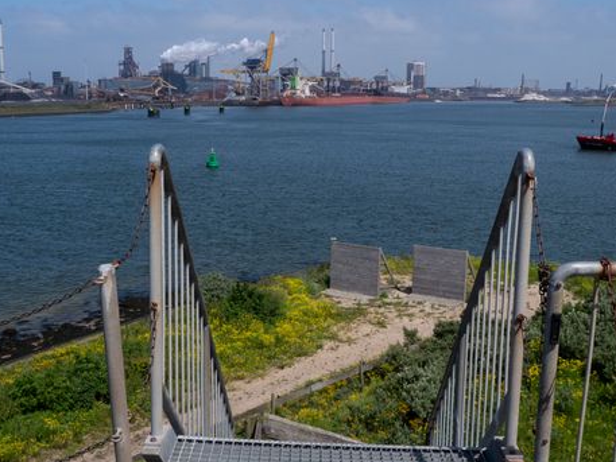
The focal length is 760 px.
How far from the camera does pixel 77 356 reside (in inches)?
570

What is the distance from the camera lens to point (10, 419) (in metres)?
11.6

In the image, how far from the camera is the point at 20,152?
72.4 m

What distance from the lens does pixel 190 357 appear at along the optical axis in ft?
16.8

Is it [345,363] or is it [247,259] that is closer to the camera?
[345,363]

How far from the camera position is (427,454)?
492 cm

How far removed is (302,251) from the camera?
98.9 feet

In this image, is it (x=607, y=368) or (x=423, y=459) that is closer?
(x=423, y=459)

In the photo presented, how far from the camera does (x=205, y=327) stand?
219 inches

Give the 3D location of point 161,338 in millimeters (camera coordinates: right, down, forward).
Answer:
(-800, 587, 4108)

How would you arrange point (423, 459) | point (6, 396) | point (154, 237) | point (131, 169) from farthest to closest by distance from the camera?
point (131, 169), point (6, 396), point (423, 459), point (154, 237)

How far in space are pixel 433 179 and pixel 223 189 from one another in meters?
15.1

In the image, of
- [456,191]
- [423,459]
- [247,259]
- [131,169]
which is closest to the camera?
[423,459]

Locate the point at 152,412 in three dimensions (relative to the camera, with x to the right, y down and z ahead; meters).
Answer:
(-0.88, 1.03, 4.27)

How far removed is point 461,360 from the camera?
5492 mm

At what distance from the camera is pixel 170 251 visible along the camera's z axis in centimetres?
450

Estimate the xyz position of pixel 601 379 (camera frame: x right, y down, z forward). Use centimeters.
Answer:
(388, 197, 1039)

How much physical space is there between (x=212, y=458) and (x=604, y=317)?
29.8ft

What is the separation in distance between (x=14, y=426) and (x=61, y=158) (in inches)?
2333

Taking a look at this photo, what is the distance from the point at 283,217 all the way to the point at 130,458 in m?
33.7

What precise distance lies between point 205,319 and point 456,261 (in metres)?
13.8

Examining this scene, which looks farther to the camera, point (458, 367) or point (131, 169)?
point (131, 169)

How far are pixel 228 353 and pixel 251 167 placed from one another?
149 ft
